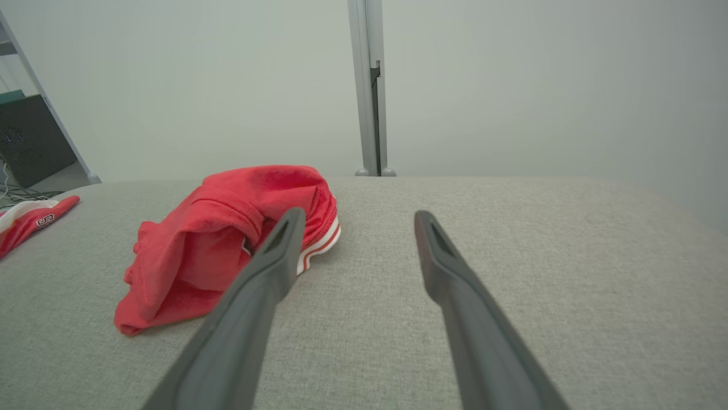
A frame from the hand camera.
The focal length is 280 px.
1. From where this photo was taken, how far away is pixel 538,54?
54.0 cm
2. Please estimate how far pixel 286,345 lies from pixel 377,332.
6.7 cm
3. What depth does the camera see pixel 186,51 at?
65.6 cm
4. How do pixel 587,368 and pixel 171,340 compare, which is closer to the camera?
pixel 587,368
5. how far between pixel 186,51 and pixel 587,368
88.0 cm
